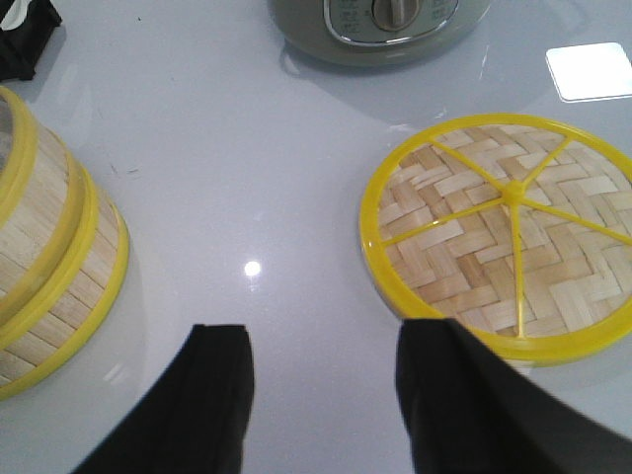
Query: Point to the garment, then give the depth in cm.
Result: no garment visible
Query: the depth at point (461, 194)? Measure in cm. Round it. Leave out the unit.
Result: 37
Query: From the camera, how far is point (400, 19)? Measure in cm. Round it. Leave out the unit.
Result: 43
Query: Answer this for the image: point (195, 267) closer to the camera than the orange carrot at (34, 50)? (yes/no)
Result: no orange carrot in this image
